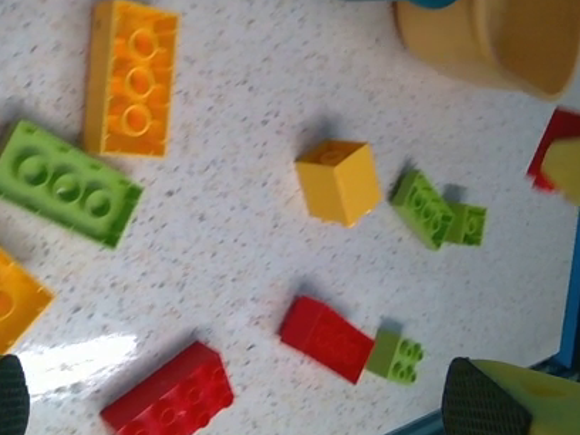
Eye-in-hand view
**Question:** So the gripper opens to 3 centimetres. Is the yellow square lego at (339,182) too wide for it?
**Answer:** yes

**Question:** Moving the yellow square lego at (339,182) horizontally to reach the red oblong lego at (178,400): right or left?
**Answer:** left

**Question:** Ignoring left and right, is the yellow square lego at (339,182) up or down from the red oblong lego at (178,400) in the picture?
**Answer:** up

